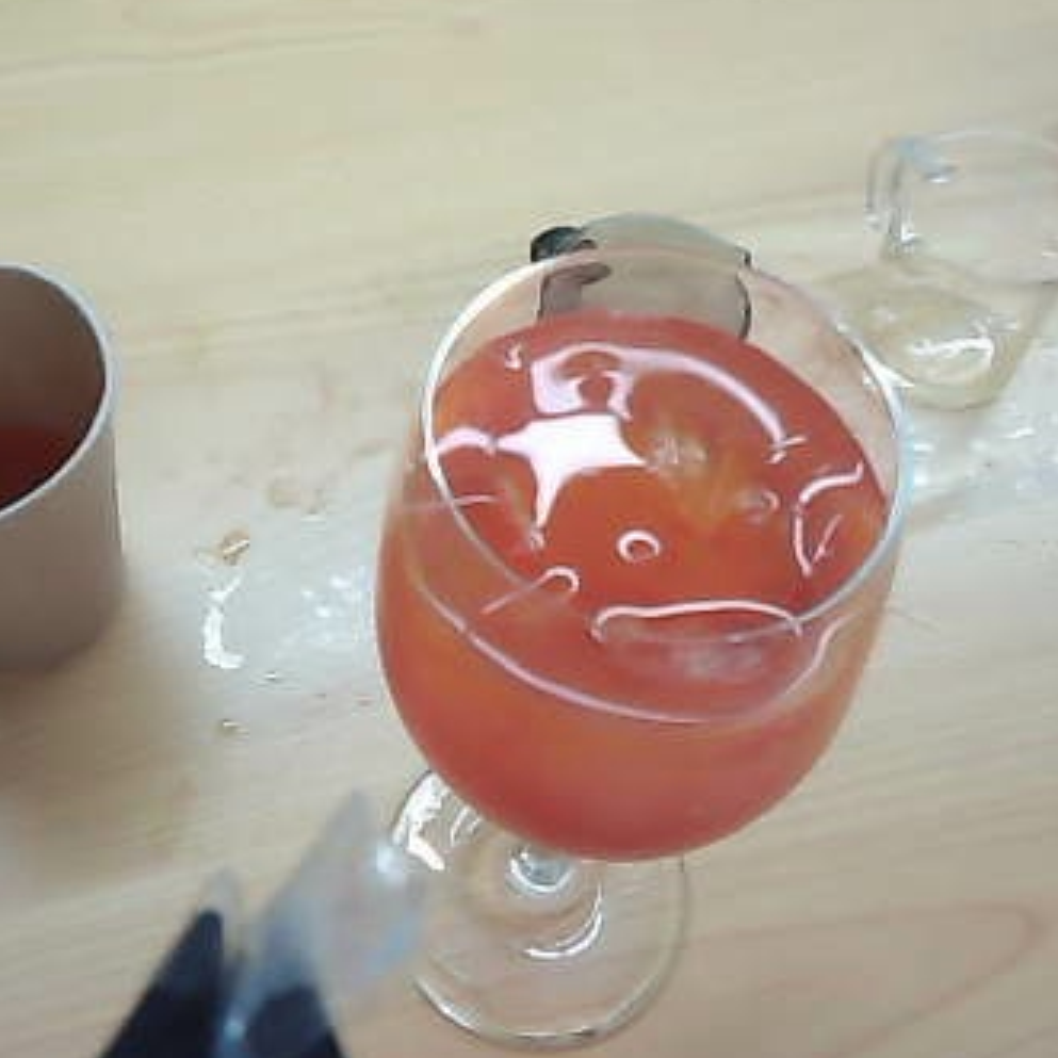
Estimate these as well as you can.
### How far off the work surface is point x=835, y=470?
around 18.4 cm

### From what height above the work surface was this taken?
around 36.1 cm

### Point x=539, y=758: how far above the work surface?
around 16.6 cm

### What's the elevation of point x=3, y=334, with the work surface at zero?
around 7.4 cm

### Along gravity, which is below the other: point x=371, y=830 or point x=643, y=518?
point x=371, y=830

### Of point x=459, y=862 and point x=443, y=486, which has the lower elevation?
point x=459, y=862

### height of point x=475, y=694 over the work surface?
around 17.2 cm

